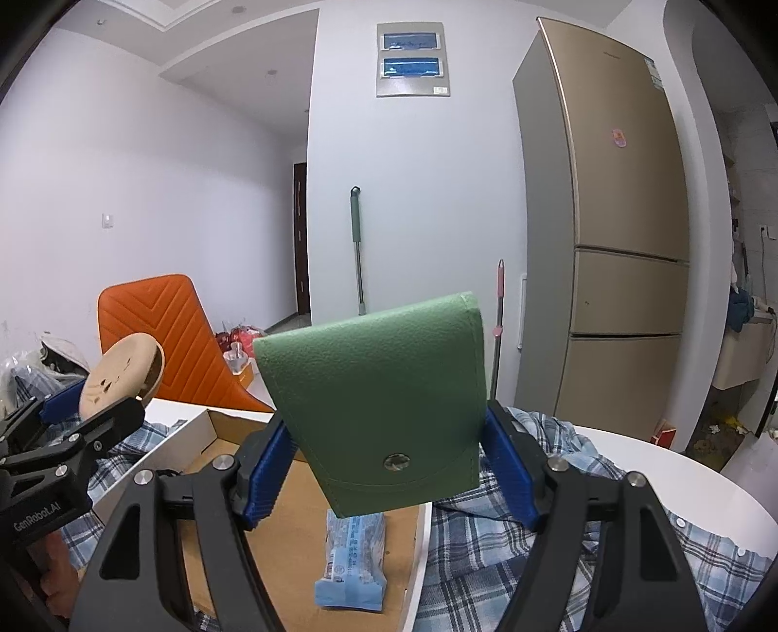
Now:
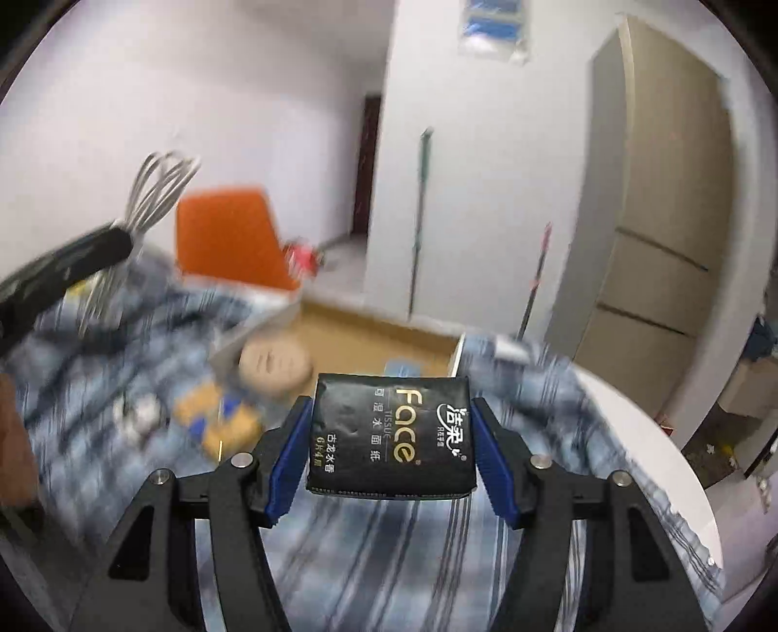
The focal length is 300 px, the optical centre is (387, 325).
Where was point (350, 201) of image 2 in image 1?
[291, 279]
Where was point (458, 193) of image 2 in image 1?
[397, 250]
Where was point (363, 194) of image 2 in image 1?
[303, 269]
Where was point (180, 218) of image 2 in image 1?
[101, 318]
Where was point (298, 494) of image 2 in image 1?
out of view
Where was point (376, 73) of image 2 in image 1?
[303, 140]
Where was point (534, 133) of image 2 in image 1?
[466, 170]
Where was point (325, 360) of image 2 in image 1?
hidden
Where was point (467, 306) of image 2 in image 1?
hidden
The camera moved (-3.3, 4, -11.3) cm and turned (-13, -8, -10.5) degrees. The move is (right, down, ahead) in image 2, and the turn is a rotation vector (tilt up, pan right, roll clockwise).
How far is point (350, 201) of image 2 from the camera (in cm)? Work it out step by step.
Same point in image 1: (291, 279)
Lens distortion: small
Without the rotation = (291, 279) rotated by (13, 8, 10.5) degrees = (347, 195)
Disparity in y = 195 - 201 = -6 px, too small to triangulate
Depth ~ 393.0 cm
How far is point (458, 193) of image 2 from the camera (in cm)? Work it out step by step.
Same point in image 1: (397, 250)
Lens distortion: too large to triangulate
Depth ~ 121.9 cm
